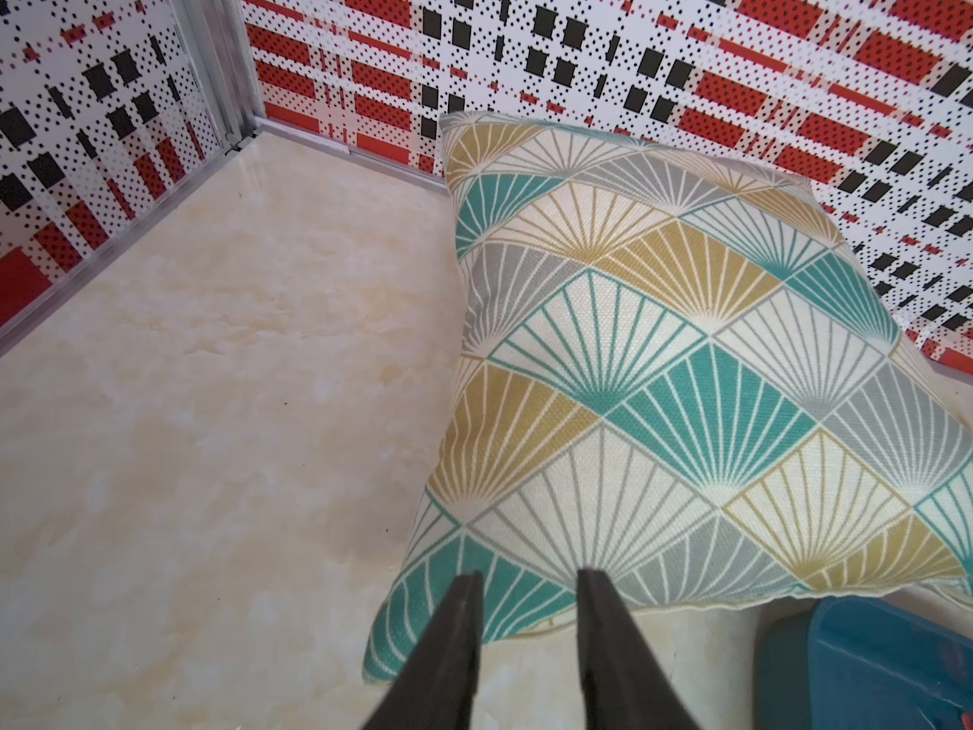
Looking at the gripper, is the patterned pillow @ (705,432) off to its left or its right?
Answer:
Right.
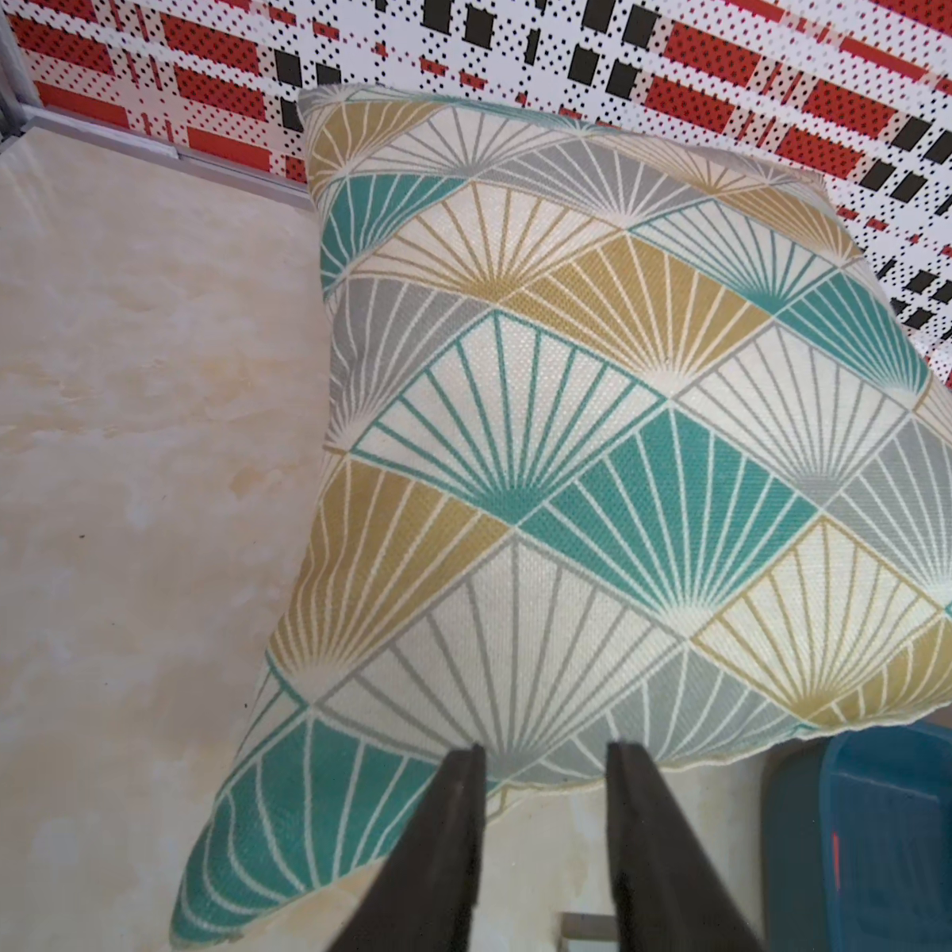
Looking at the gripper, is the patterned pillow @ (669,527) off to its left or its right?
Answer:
Right.
